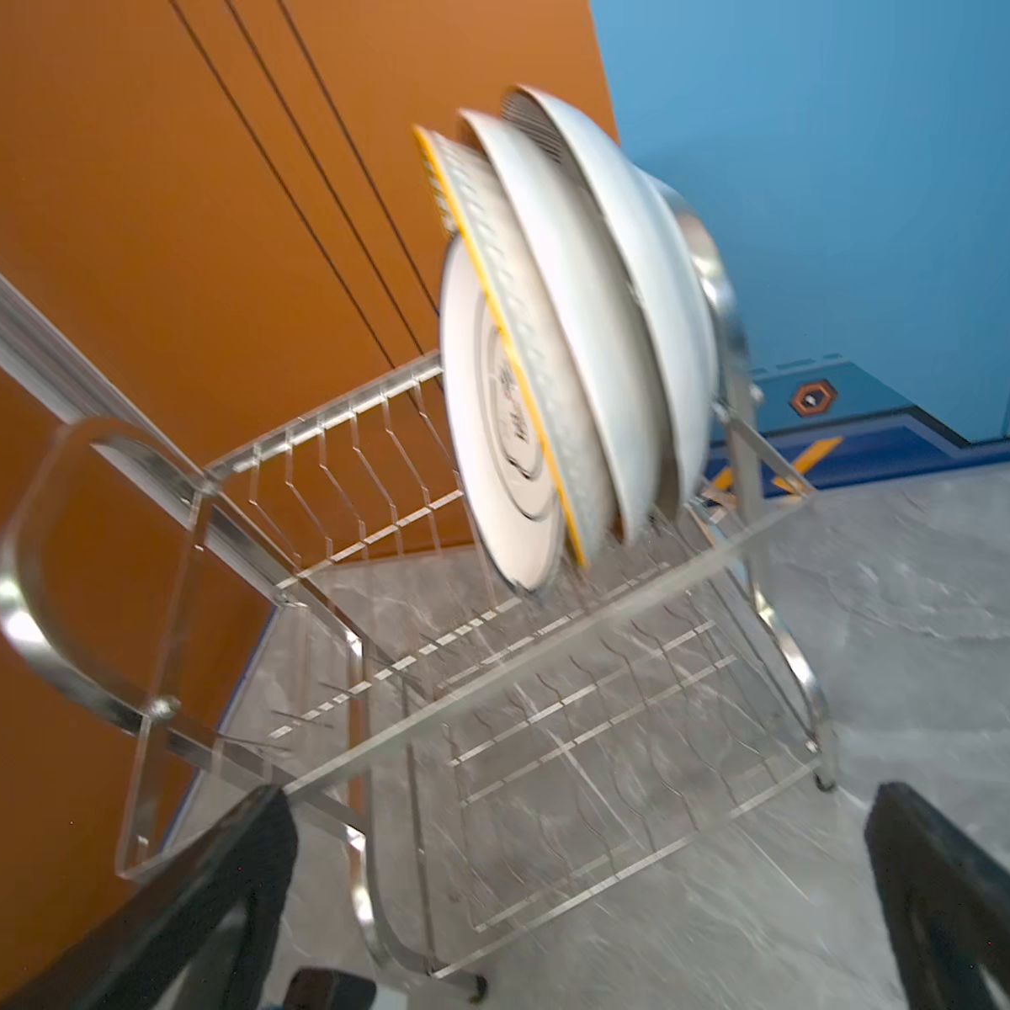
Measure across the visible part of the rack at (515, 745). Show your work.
Physical size ≈ 41.3 cm
Opposite edges: (344, 396), (544, 923)
Size in the image = √((544 − 344)² + (923 − 396)²) = 564 px
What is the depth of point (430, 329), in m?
0.556
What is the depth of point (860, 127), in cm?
41.5
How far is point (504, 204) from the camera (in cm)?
20.2
